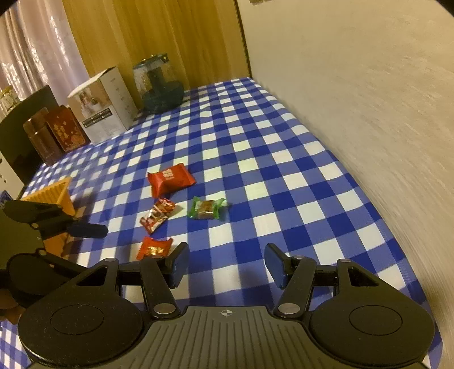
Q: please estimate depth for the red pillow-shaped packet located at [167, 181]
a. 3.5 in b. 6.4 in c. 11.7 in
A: c.
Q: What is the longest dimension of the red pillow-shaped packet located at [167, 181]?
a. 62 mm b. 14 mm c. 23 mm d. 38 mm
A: a.
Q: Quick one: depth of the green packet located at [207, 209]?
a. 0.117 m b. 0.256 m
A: b.
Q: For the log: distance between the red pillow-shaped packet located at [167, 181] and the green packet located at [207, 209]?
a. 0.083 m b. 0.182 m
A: a.
